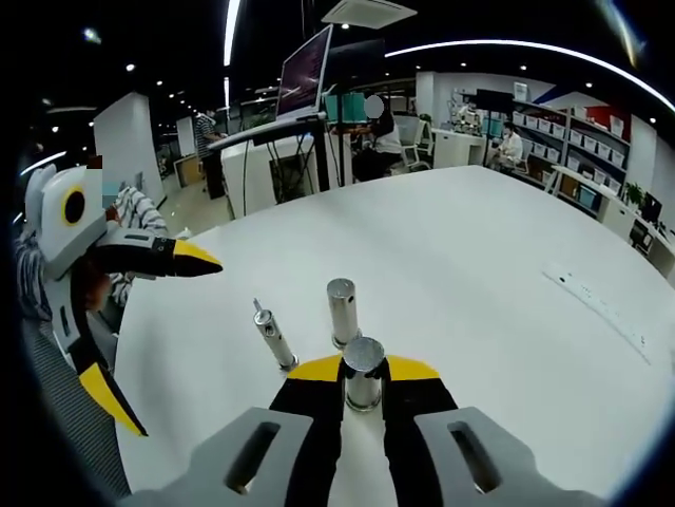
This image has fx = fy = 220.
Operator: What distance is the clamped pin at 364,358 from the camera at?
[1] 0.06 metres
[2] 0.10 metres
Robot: [2] 0.10 metres
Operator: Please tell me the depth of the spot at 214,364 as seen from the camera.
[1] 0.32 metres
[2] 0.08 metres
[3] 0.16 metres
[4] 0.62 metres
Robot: [3] 0.16 metres
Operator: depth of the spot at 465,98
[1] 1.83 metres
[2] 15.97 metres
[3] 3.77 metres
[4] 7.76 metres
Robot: [3] 3.77 metres
